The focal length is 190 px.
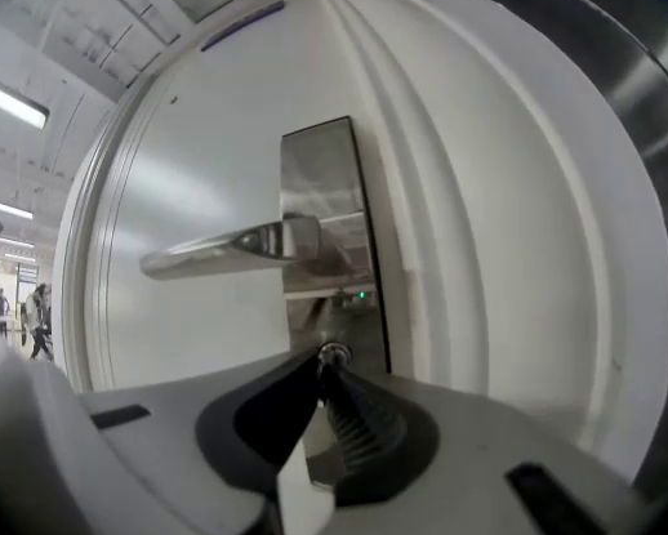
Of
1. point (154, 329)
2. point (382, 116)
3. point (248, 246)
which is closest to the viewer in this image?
point (248, 246)

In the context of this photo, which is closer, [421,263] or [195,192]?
[421,263]

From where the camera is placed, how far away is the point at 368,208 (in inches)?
5.38

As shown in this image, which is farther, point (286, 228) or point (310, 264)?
point (310, 264)

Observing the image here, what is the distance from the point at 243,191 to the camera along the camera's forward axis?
0.561ft

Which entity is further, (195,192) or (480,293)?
(195,192)

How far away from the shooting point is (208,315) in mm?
166

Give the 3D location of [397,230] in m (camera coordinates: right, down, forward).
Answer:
(0.045, -0.026, 0.130)

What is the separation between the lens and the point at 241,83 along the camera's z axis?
0.206 metres

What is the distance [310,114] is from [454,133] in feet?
0.467

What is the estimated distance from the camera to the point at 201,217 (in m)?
0.183

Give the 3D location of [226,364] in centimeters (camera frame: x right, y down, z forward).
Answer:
(-9.8, 9.1, 15.5)

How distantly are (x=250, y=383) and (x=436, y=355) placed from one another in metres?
0.089

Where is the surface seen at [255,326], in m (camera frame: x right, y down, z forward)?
(-0.064, 0.050, 0.151)

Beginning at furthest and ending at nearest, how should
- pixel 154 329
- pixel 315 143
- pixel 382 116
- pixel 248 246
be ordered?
1. pixel 154 329
2. pixel 315 143
3. pixel 382 116
4. pixel 248 246

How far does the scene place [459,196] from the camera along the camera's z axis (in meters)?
0.090

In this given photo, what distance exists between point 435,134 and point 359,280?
103 mm

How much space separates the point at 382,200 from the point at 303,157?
3.11 inches

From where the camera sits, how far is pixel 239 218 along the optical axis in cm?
16.8

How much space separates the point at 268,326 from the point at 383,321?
0.089 m

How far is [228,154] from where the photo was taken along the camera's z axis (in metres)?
0.185

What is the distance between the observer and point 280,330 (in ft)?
0.477

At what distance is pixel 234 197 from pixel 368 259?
5.81 inches
